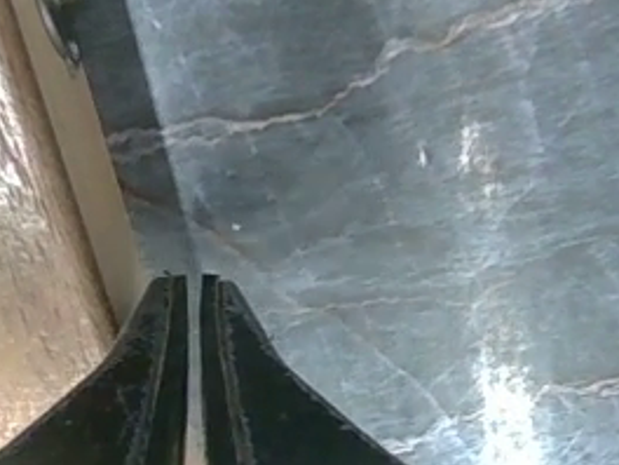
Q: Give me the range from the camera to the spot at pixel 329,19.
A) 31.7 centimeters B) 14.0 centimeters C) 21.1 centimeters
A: B)
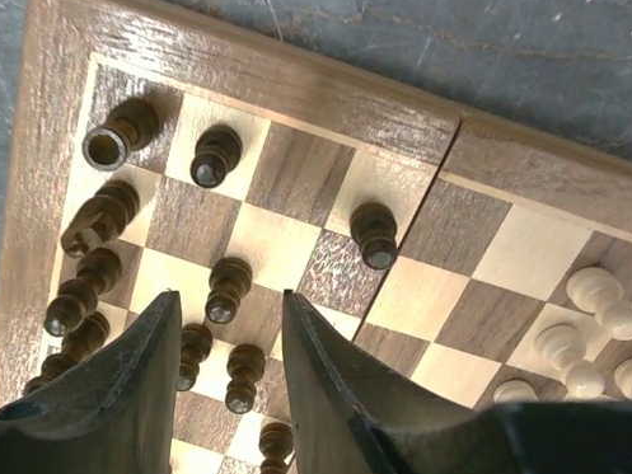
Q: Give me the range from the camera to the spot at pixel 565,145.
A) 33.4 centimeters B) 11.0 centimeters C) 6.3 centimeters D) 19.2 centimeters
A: D)
